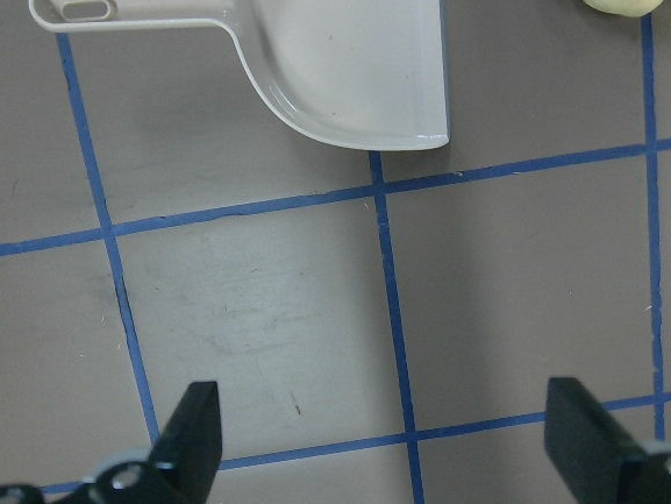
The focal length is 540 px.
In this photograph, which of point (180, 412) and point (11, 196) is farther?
point (11, 196)

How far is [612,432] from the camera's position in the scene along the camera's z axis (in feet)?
0.362

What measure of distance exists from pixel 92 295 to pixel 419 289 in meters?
0.292

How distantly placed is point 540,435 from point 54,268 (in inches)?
18.66

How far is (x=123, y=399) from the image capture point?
1.660 feet

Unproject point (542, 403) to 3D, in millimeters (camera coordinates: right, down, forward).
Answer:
(196, 143, 512)

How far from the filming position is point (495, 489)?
52.8cm

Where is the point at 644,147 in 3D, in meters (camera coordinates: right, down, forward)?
(0.269, -0.091, 0.468)

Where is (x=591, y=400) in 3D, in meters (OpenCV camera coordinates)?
(0.059, 0.034, 0.124)

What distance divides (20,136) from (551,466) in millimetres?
568

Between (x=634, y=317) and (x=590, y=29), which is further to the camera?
(x=634, y=317)

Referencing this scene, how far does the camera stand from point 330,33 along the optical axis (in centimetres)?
44.6

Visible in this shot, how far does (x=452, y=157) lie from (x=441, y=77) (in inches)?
2.66

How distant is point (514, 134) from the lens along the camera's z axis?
0.464 metres

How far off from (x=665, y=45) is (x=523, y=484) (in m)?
0.419

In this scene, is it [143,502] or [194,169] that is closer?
[143,502]

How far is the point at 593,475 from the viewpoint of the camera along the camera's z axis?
116 mm

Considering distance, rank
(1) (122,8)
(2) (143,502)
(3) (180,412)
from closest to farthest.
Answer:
(2) (143,502), (3) (180,412), (1) (122,8)

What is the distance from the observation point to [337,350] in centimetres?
49.9

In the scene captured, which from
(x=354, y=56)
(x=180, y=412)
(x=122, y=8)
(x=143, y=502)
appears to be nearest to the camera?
(x=143, y=502)

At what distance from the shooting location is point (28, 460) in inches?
20.35

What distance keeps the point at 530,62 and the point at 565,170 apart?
3.82 inches

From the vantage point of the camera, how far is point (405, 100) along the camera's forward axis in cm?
45.6
